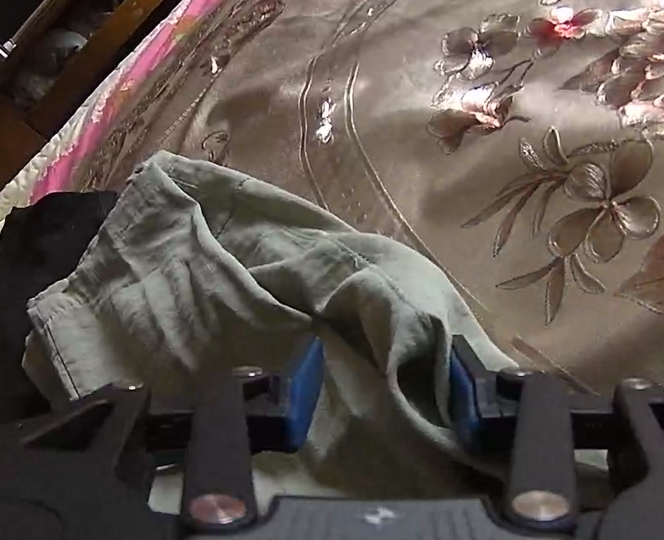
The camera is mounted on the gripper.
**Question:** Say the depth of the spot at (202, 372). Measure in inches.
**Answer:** 9.9 in.

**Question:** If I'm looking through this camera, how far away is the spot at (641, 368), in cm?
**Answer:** 14.0 cm.

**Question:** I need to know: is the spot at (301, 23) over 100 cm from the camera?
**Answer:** No.

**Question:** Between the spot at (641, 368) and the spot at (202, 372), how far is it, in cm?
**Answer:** 18.7 cm.

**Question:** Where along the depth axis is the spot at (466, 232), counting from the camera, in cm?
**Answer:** 21.9 cm.

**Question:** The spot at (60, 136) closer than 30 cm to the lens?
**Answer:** No.

